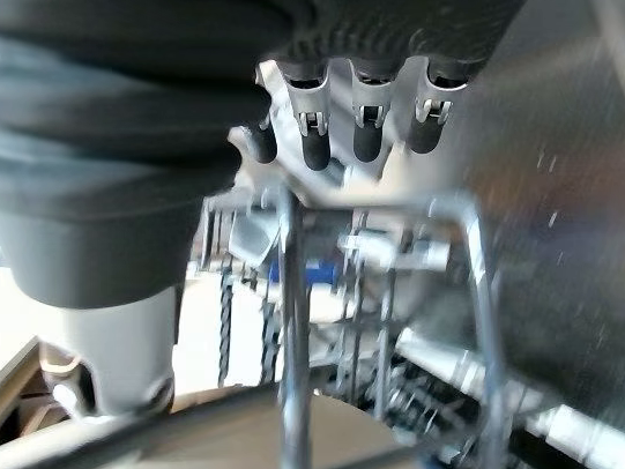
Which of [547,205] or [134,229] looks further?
[547,205]

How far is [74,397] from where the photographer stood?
5.99 inches

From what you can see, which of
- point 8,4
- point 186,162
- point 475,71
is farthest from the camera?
point 475,71

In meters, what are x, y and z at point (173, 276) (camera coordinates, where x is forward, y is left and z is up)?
(0.117, 0.044, -0.014)

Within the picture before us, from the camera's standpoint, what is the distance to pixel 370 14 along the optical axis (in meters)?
0.073

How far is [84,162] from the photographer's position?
63mm

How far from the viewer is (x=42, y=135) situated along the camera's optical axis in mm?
59

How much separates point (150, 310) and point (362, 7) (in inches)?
4.38

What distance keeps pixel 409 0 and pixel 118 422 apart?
187 mm

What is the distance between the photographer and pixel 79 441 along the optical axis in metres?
0.150

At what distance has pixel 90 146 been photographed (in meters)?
0.062

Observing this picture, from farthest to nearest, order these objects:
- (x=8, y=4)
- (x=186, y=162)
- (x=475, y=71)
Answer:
(x=475, y=71) → (x=186, y=162) → (x=8, y=4)

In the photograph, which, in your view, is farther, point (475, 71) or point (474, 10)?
point (475, 71)

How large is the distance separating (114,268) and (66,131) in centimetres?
3.4

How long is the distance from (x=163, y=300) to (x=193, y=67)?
0.092m

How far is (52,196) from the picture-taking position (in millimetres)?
63

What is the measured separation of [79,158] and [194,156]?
1.9cm

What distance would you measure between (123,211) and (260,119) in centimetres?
3.3

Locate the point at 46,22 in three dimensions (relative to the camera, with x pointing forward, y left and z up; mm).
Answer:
(49, 34, 27)

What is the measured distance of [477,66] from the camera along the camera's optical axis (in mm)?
99

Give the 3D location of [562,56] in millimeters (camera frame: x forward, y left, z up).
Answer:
(336, -224, 160)

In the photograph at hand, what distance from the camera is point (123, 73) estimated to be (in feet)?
0.188
